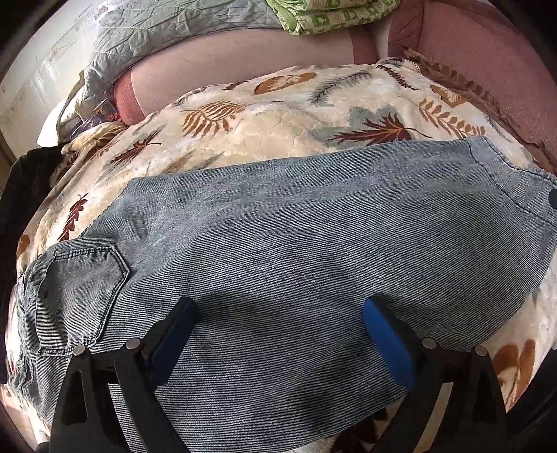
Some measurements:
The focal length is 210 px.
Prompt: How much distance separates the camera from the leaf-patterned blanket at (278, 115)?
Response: The leaf-patterned blanket at (278, 115) has a depth from the camera of 21.2 cm.

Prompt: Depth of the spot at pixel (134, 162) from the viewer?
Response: Relative to the camera, the spot at pixel (134, 162) sits at a depth of 25.7 cm.

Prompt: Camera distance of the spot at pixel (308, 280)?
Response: The spot at pixel (308, 280) lies at roughly 10.9 cm from the camera.

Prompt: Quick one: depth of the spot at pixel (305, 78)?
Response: From where the picture was taken, the spot at pixel (305, 78) is about 34.3 cm away.

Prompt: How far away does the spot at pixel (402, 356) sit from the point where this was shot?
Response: In camera coordinates, the spot at pixel (402, 356) has a depth of 6.1 cm.

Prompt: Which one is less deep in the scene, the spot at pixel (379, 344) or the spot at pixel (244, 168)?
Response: Of the two, the spot at pixel (379, 344) and the spot at pixel (244, 168), the one nearest the camera is the spot at pixel (379, 344).

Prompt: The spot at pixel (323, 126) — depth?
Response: The range from the camera to the spot at pixel (323, 126) is 21.4 cm.

